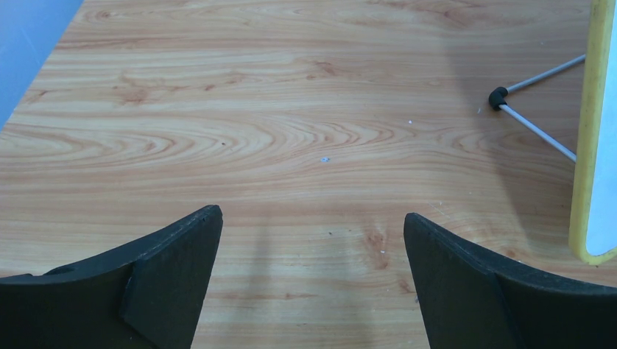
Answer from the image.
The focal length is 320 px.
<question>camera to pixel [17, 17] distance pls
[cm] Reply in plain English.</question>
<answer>Measured from the camera, pixel [17, 17] is 34.5 cm away.</answer>
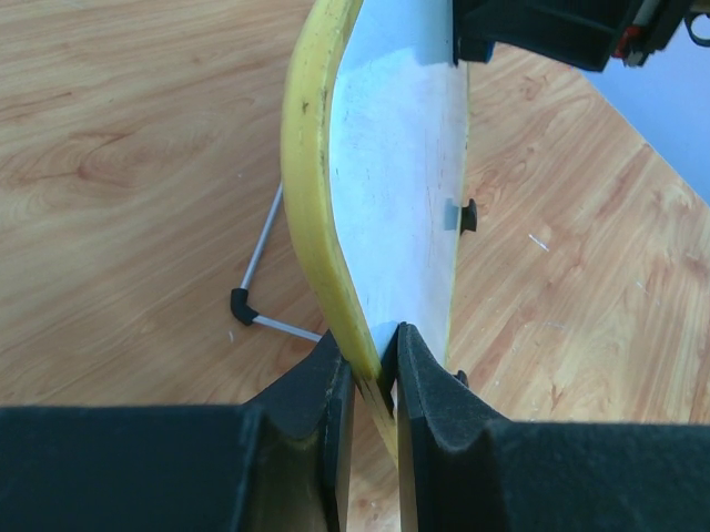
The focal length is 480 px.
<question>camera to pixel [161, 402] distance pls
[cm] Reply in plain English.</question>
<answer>Measured from the camera, pixel [161, 402] is 26.5 cm away.</answer>
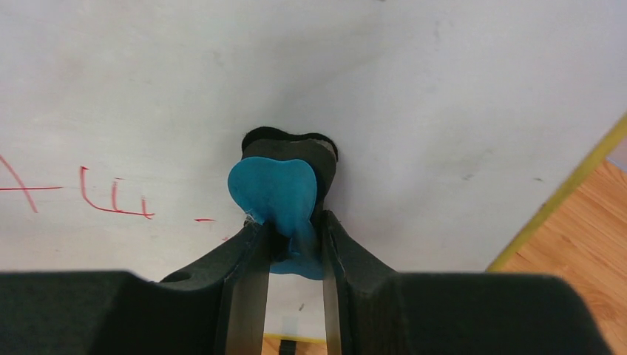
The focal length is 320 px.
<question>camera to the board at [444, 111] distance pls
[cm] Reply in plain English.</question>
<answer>Measured from the camera, the board at [444, 111] is 11.7 cm away.</answer>
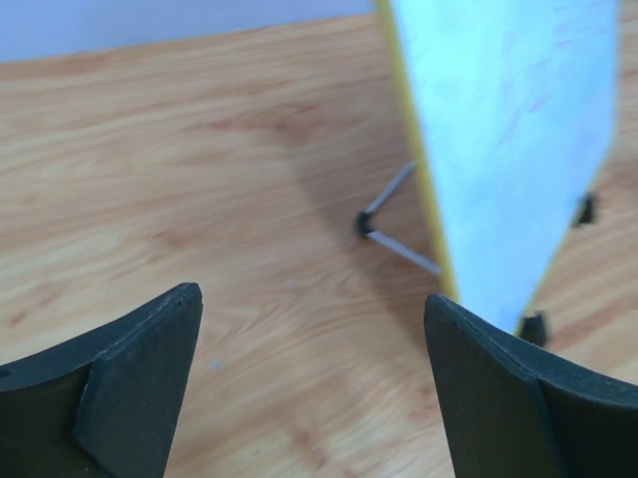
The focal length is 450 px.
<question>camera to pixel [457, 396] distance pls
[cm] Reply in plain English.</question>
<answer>Measured from the camera, pixel [457, 396] is 11.4 cm away.</answer>
